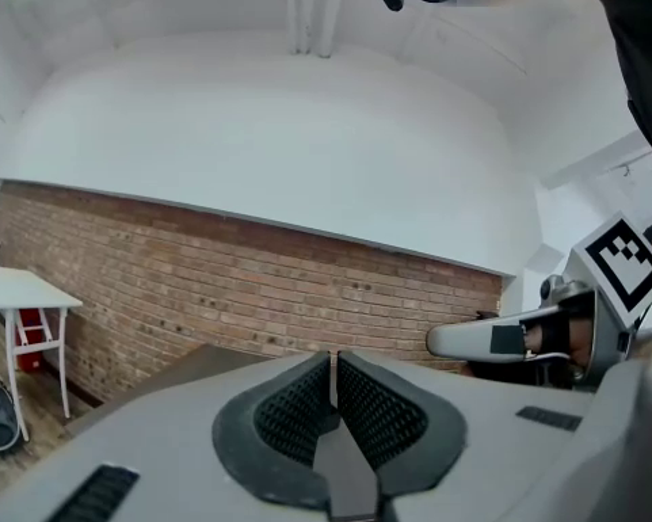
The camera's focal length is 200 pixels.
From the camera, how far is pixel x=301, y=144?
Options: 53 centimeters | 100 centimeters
100 centimeters
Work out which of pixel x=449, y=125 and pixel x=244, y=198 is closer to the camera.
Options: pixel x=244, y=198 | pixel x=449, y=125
pixel x=244, y=198
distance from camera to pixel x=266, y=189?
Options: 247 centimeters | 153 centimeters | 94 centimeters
94 centimeters
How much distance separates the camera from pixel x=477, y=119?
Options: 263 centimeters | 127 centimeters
127 centimeters
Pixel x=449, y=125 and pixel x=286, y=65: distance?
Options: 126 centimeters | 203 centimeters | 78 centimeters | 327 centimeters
126 centimeters
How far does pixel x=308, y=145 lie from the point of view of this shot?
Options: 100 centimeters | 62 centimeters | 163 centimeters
100 centimeters
